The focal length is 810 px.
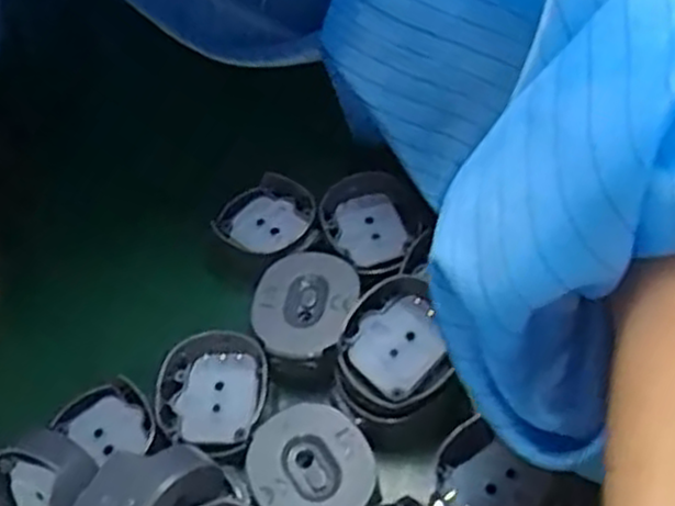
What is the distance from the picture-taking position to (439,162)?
0.610 ft

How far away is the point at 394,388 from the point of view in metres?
0.173

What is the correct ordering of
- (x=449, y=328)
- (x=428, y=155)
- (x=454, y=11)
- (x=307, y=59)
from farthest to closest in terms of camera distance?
1. (x=307, y=59)
2. (x=428, y=155)
3. (x=454, y=11)
4. (x=449, y=328)

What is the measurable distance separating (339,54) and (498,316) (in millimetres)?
94

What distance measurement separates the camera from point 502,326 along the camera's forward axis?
0.108 m

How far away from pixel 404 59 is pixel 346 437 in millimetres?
81

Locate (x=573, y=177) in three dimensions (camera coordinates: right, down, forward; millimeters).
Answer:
(29, -9, 98)

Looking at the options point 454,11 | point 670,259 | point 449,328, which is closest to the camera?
point 670,259

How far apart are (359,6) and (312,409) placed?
88 millimetres

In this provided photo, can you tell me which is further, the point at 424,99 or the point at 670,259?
the point at 424,99

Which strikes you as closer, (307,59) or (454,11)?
(454,11)

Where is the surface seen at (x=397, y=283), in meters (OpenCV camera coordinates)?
(0.013, 0.007, 0.179)

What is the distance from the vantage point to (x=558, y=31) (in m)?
0.121

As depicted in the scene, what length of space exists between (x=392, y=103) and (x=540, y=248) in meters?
0.090

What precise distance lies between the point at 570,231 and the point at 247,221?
0.428 feet

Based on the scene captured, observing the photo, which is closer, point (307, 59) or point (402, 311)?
point (402, 311)

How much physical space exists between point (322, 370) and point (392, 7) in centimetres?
8.3

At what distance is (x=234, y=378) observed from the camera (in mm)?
190

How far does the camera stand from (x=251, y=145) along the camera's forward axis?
0.233 m

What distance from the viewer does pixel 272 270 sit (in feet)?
0.646

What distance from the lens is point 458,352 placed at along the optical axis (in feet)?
0.421

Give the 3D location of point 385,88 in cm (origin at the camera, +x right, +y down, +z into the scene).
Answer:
(1.1, -3.7, 18.1)

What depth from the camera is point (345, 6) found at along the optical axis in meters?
0.176
